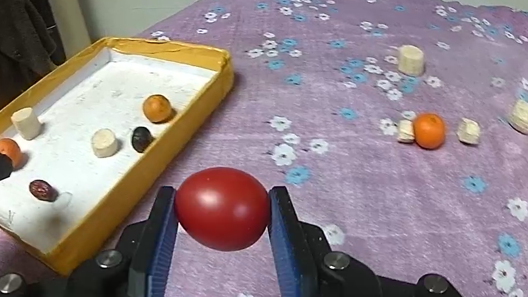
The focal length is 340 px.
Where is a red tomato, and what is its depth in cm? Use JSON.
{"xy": [222, 204], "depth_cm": 9.7}
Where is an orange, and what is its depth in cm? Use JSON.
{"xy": [429, 128], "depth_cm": 26.2}
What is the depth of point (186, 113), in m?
0.32
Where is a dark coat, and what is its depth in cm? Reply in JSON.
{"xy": [12, 48], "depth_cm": 95.3}
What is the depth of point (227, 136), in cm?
33.9
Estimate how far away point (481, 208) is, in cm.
20.8
